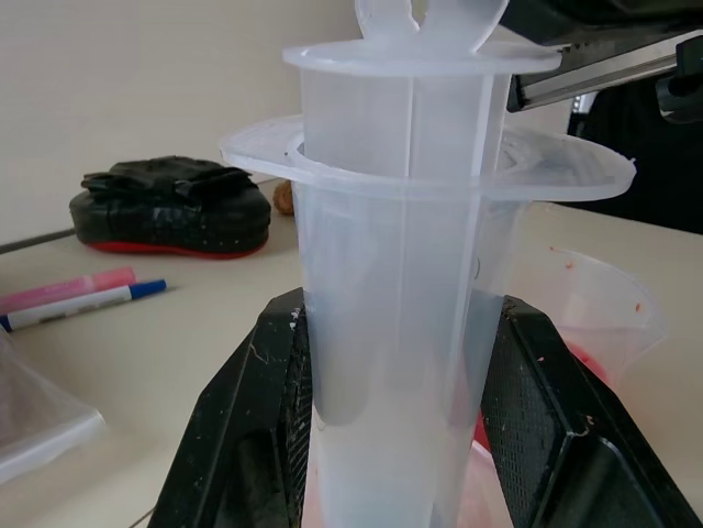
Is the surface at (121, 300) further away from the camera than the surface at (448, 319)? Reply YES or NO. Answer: YES
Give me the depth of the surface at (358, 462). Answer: 8.8 cm
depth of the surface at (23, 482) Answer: 21.7 cm
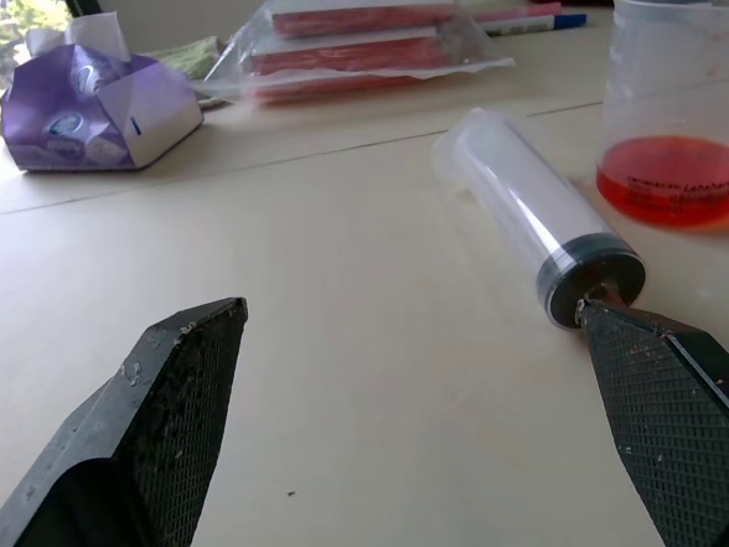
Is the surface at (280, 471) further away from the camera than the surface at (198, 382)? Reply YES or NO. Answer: YES
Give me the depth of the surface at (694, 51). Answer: 18.3 cm
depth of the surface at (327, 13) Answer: 37.9 cm
